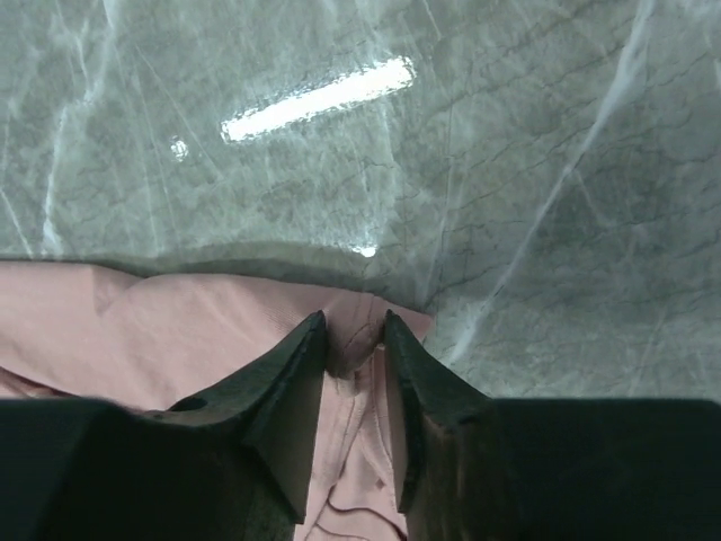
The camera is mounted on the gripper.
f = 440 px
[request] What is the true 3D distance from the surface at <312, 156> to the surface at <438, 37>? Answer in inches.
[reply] 2.2 inches.
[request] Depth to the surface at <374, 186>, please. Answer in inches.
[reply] 5.9 inches.
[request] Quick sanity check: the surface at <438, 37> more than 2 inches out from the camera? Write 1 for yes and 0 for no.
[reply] 1
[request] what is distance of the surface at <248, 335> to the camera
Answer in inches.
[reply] 7.6 inches.
